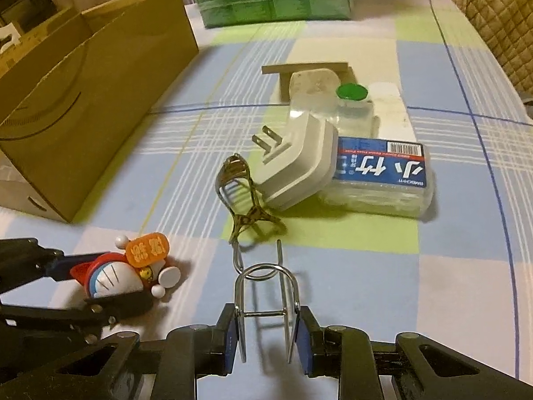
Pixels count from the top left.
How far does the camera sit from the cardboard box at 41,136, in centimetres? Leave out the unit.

24.4

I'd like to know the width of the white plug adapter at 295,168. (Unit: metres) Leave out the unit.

0.064

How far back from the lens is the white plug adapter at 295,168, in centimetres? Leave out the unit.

21.5

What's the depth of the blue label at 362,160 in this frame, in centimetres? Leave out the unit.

23.0

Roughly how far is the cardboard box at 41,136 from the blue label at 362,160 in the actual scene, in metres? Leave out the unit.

0.278

